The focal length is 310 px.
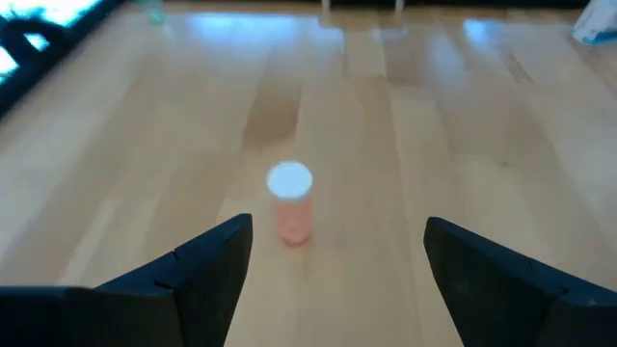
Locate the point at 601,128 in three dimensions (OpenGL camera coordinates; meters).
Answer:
(0.275, 0.045, -0.293)

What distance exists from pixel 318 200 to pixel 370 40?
25.7 cm

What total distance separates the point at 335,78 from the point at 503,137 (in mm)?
179

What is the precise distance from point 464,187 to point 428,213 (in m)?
0.042

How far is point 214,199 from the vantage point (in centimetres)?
24.7

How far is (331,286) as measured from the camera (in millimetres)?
202

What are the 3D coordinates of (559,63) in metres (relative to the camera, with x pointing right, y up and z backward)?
(0.294, 0.134, -0.366)

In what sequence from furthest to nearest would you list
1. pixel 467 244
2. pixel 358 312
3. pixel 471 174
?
pixel 471 174
pixel 358 312
pixel 467 244

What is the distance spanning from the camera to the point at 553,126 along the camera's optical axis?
29.6 centimetres

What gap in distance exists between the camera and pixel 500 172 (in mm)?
261

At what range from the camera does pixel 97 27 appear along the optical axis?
0.427m

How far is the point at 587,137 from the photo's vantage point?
28.7 centimetres

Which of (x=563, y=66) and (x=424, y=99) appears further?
(x=563, y=66)

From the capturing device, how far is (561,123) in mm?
299

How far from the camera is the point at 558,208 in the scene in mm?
238

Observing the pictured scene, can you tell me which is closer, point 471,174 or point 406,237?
point 406,237

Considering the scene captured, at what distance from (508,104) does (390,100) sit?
120 millimetres

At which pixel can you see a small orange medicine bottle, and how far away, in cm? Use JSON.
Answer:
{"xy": [289, 204], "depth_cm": 17.8}
